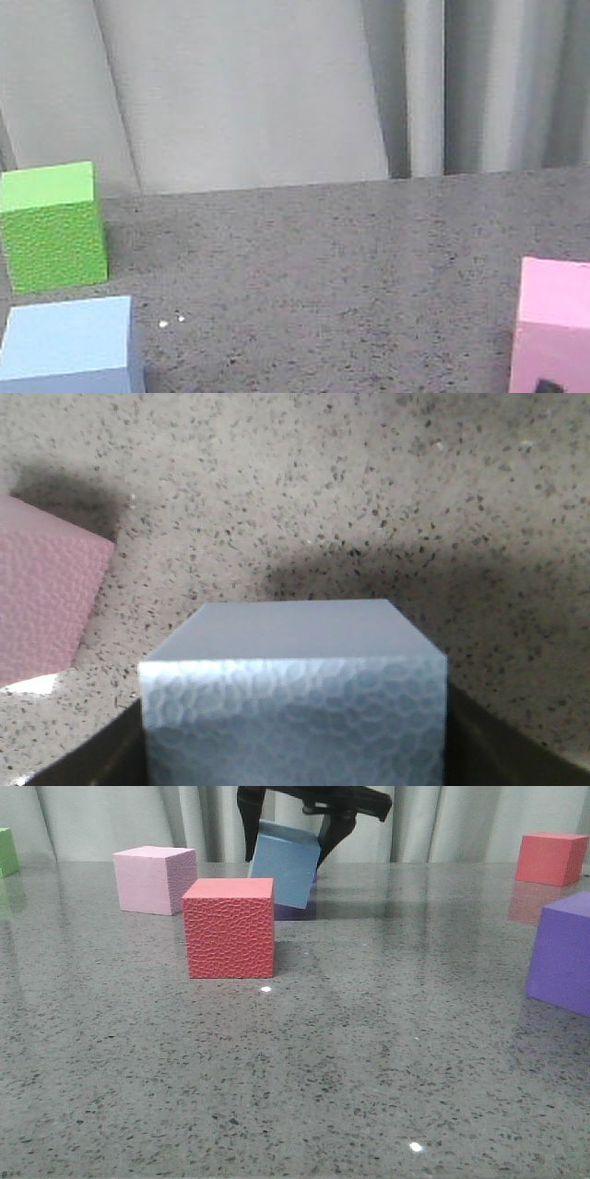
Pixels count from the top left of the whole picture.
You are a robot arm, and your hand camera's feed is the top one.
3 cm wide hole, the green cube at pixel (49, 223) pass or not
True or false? false
